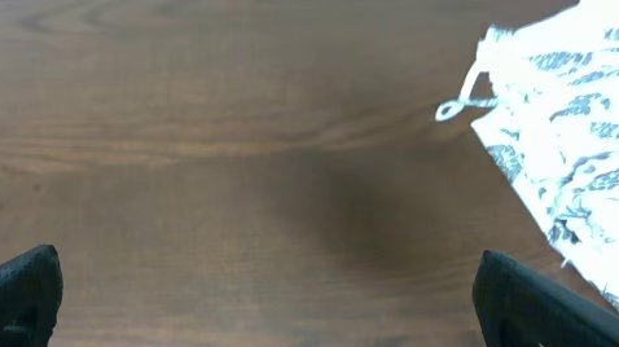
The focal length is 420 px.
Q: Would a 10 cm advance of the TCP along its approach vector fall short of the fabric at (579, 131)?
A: yes
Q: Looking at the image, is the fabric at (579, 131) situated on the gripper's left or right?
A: right
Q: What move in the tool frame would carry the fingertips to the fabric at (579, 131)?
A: right by 29.3 cm, then down by 9.5 cm, then forward by 28.6 cm
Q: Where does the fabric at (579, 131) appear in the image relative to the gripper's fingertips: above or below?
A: above
